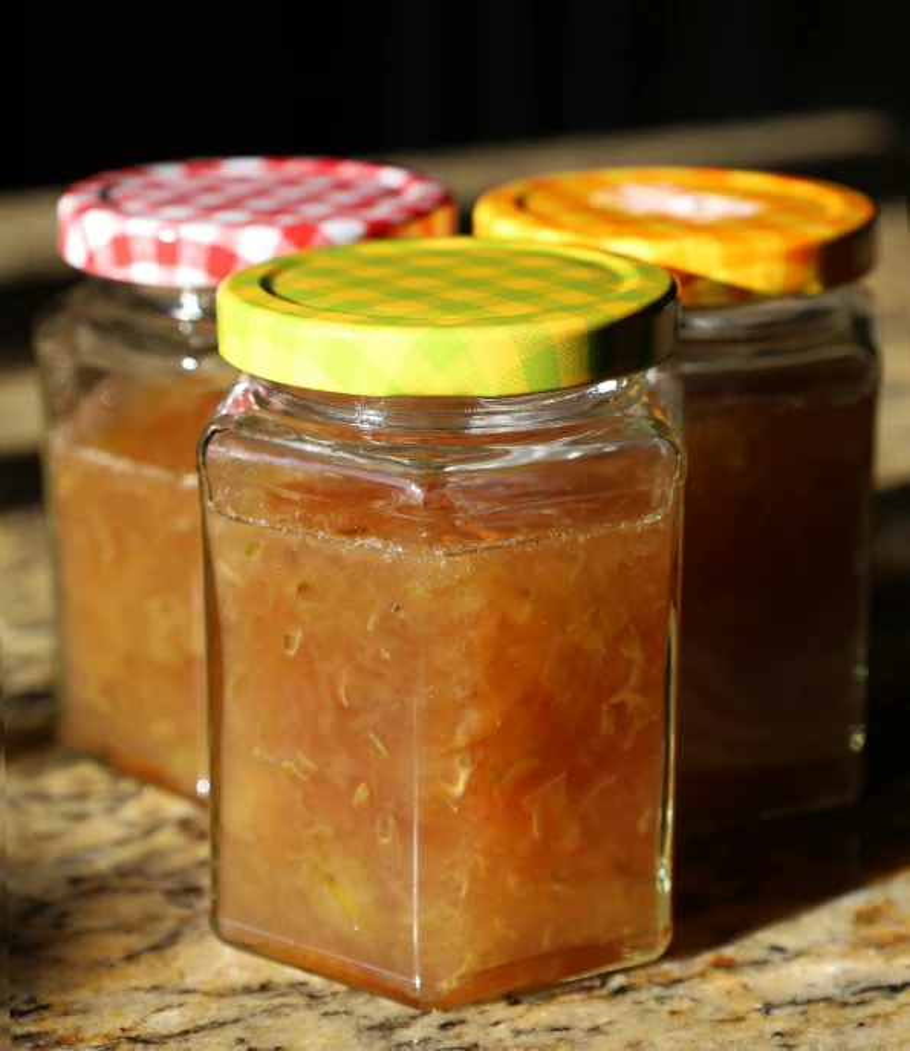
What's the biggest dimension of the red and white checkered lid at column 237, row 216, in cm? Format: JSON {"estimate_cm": 6.4}
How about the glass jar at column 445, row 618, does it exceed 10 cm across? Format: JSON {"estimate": false}
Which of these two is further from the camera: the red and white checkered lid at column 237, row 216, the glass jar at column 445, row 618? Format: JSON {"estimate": "red and white checkered lid"}
